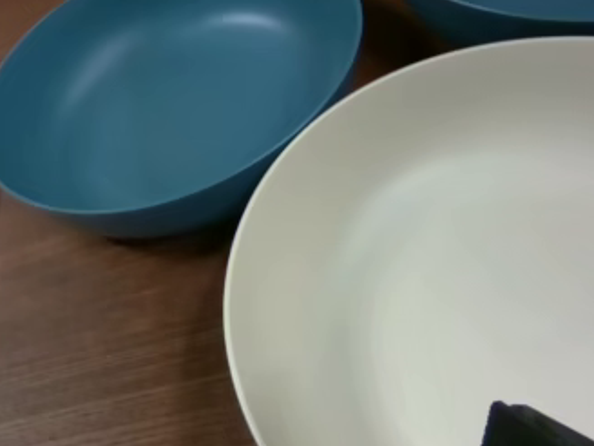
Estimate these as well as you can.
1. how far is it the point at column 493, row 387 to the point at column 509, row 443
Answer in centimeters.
Somewhere around 12.4 centimeters.
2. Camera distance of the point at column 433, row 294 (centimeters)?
23.3 centimeters, roughly.
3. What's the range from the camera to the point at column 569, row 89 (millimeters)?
Depth: 239 millimeters.
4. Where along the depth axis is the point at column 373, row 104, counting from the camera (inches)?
That's 9.4 inches.
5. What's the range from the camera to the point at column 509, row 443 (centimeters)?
I'd estimate 9.4 centimeters.
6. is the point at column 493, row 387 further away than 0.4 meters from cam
No.
